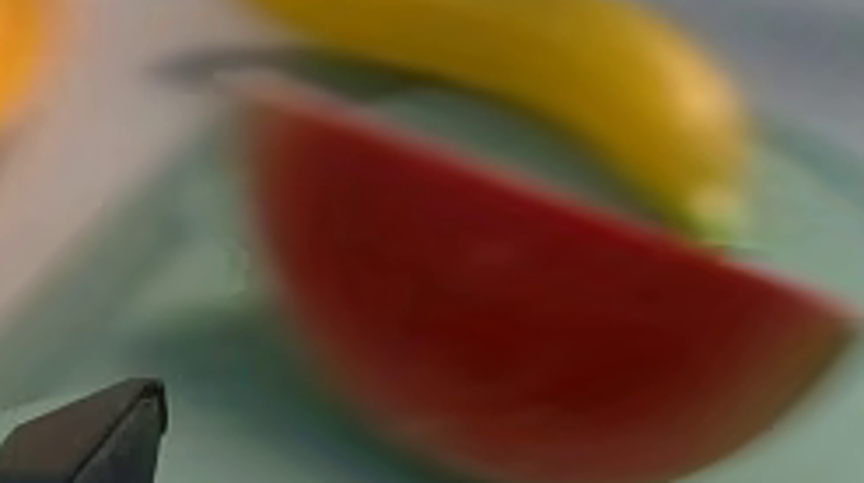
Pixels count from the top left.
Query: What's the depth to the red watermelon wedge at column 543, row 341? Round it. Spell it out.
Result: twenty-five centimetres
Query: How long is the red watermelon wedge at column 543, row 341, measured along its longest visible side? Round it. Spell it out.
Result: ten centimetres
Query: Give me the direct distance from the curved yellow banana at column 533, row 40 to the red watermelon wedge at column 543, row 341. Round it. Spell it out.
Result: fourteen centimetres
